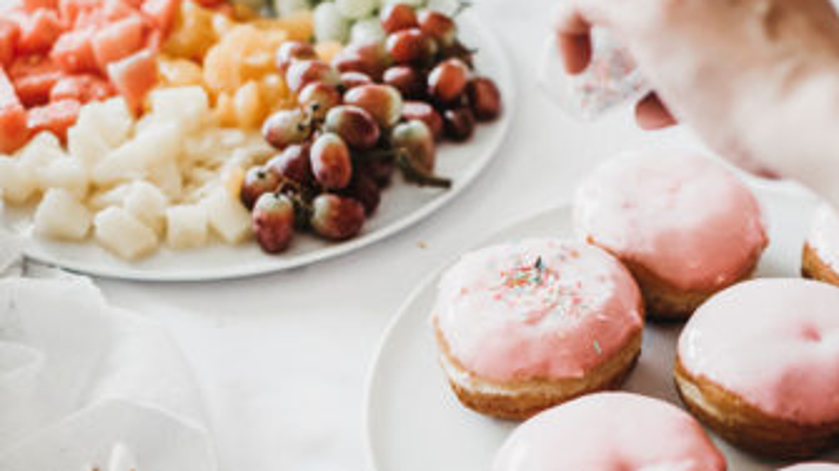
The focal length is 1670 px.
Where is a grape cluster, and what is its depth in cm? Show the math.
Position in the image: (364, 126)
Opposite edges: (254, 224), (459, 43)
Span in the image = √((459 − 254)² + (224 − 43)²) = 273 px
Real span ≈ 12.8 cm
Distance = focal length × real span / span in the image = 1670 × 12.8 / 273 = 78.3 cm
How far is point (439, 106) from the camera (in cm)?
82.2
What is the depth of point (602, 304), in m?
0.665
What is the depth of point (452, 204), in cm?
79.0
